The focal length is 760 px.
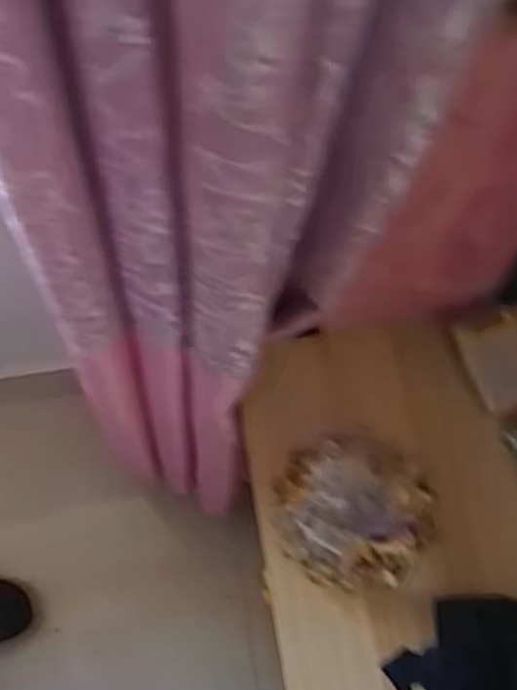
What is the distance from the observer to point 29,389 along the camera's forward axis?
1.070 metres

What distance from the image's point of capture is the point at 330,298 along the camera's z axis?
0.588 metres

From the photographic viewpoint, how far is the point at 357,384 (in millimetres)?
699

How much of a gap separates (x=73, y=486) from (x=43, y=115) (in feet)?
3.067

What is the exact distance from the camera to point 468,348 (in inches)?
26.62

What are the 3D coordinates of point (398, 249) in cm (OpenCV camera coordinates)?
(10.6, -7.2, 59.2)

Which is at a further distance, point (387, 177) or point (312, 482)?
point (312, 482)

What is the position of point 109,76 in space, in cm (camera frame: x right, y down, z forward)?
(-7.1, -12.5, 37.1)

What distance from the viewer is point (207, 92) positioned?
33.4cm

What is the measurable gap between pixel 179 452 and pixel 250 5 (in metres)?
0.636

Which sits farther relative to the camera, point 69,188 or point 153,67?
point 69,188

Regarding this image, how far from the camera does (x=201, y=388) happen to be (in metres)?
0.665

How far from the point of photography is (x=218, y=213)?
0.414 meters

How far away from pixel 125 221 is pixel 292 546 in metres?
0.295

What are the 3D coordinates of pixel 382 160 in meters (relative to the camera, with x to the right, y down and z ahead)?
(0.070, -0.104, 0.444)

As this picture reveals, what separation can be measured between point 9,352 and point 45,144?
59.3cm

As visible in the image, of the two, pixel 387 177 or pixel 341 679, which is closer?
pixel 387 177

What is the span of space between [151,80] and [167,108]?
0.059ft

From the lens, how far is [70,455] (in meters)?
1.182

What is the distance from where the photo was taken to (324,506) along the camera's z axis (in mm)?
606

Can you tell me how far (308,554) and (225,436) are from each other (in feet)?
0.614

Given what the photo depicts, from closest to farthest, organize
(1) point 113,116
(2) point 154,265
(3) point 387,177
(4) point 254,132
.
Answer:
(4) point 254,132 < (1) point 113,116 < (3) point 387,177 < (2) point 154,265

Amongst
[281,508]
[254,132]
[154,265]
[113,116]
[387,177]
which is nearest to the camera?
[254,132]
